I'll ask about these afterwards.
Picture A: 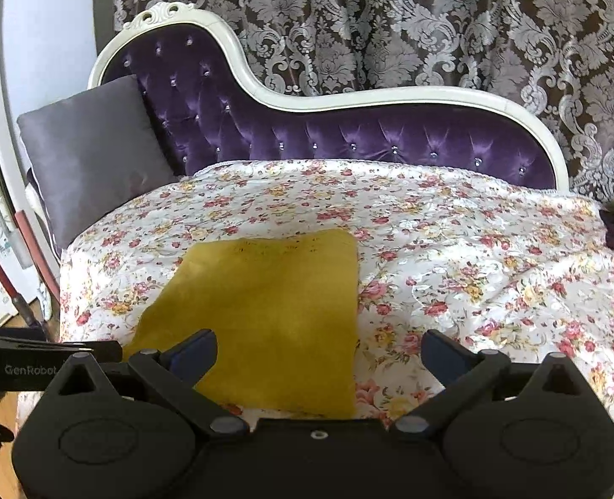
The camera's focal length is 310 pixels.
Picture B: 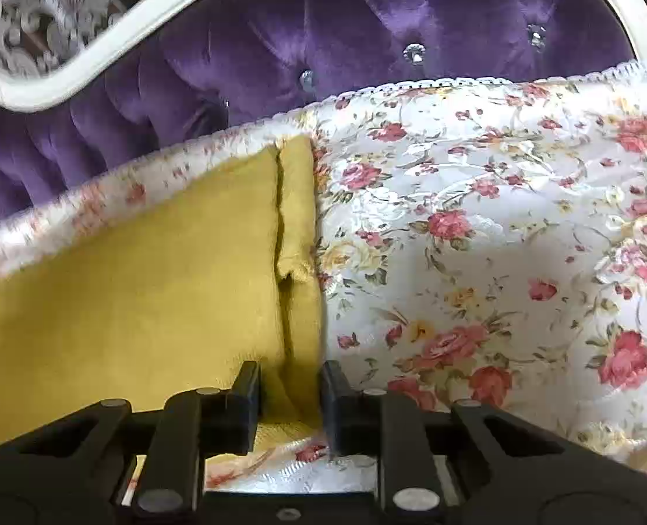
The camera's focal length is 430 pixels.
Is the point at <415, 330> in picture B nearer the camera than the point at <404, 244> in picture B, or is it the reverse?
point at <415, 330> in picture B
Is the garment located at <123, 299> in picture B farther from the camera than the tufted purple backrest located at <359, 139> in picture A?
nope
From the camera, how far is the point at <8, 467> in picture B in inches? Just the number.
1.9
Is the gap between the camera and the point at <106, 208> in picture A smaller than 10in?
nope
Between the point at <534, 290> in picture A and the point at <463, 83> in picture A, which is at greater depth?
point at <463, 83> in picture A
